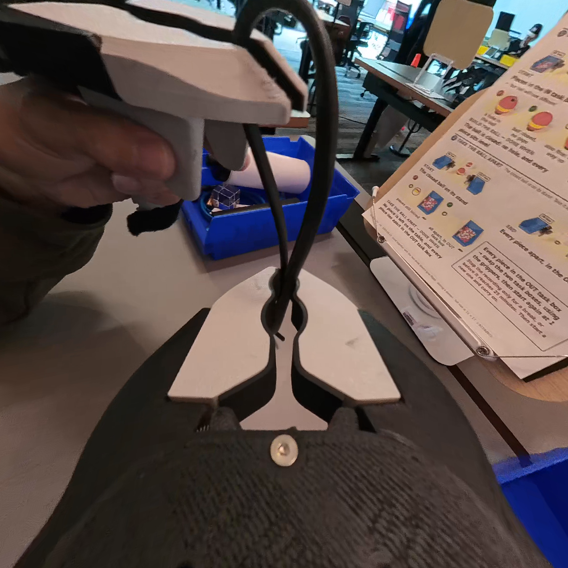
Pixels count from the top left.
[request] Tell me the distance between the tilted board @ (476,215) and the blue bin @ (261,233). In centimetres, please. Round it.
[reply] Approx. 30 centimetres.
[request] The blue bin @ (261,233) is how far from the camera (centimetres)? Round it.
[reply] Approx. 40 centimetres.
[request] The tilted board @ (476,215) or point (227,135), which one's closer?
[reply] Point (227,135).
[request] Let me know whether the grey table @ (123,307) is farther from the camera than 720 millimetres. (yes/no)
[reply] No.
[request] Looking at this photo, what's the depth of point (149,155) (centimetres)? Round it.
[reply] Approx. 9 centimetres.
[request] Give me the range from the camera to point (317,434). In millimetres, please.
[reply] Approx. 53 millimetres.
